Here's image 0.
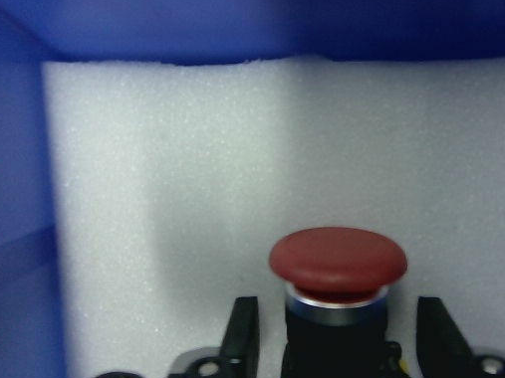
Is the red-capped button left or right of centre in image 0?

Right

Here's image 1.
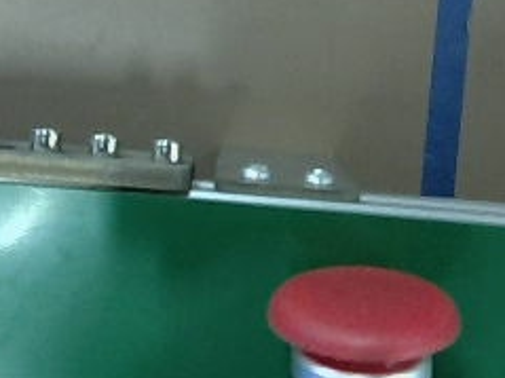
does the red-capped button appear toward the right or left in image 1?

Right

